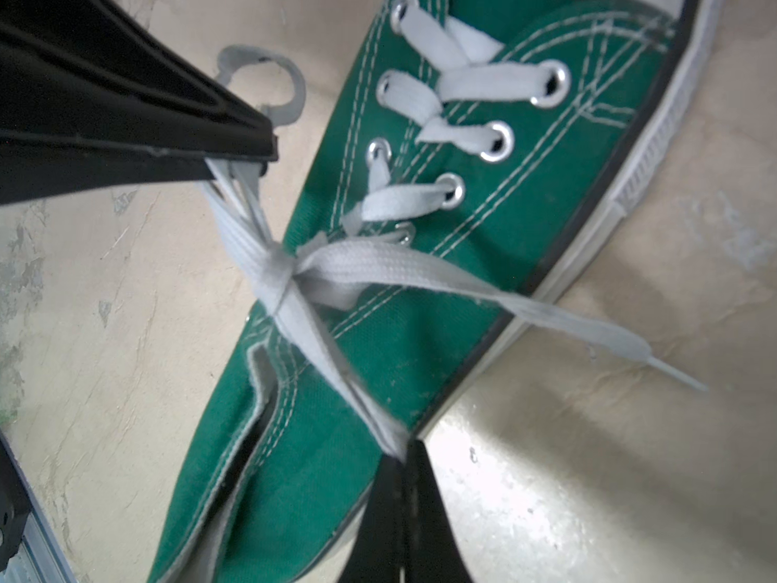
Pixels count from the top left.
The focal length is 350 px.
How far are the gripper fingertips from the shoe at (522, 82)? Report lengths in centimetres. 9.6
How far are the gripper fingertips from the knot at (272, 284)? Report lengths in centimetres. 5.6
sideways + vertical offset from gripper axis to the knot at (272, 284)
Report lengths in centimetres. left by 3.0, up by 4.6
